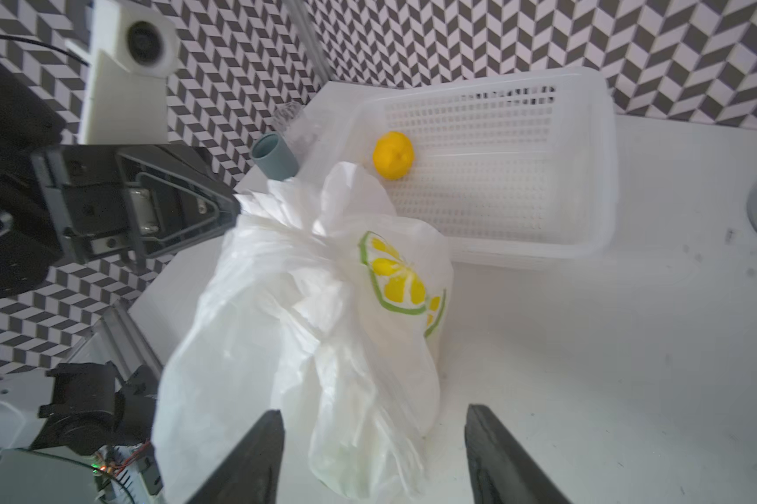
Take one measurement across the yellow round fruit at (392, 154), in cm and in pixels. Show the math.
Physical span: about 6.8 cm
Edges: (375, 146), (411, 164)
Span in pixels = sqrt((411 - 375)^2 + (164 - 146)^2) = 40 px
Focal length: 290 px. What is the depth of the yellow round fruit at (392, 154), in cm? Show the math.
Distance = focal length * physical span / span in pixels = 290 * 6.8 / 40 = 49.3 cm
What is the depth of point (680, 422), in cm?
26.2
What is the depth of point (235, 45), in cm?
63.8
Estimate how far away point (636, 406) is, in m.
0.279
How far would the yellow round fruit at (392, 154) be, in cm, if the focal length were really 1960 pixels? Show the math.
Distance = focal length * physical span / span in pixels = 1960 * 6.8 / 40 = 333.2 cm
